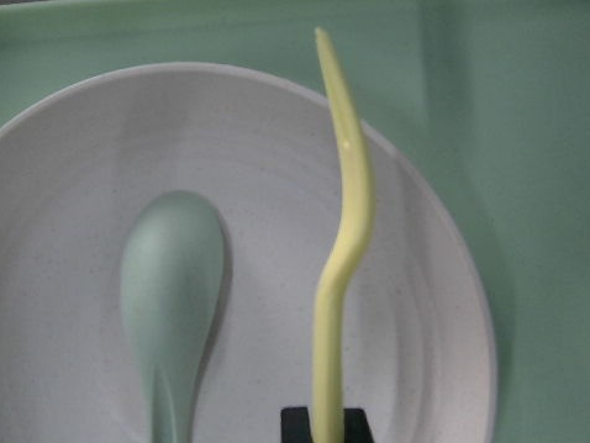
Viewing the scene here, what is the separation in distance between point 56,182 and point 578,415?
0.622ft

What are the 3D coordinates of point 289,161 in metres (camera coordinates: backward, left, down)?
(-0.187, 0.002, -0.020)

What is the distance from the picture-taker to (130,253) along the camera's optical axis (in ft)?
0.623

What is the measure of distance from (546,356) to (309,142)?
4.14 inches

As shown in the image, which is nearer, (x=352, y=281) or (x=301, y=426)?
(x=301, y=426)

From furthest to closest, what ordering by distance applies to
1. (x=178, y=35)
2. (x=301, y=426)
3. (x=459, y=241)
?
(x=178, y=35) > (x=459, y=241) > (x=301, y=426)

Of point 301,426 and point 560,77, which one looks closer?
point 301,426

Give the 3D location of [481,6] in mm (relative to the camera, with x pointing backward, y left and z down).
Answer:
(-193, -62, -71)

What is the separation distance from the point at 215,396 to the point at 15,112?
123 millimetres

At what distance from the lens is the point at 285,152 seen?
0.609 feet

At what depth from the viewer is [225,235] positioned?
0.190 m

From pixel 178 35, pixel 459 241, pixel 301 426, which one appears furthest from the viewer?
pixel 178 35

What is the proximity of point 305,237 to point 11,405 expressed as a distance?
12.0 centimetres

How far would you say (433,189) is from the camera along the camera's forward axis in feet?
0.632

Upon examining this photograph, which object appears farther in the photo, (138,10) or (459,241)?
(138,10)

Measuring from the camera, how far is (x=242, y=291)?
190mm

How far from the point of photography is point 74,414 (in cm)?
19.8

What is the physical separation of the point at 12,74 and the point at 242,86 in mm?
91

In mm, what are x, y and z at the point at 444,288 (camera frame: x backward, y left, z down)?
(-180, -47, 21)

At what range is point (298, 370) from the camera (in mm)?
188

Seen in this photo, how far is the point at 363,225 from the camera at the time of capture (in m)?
0.172

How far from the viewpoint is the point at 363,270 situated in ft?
0.618
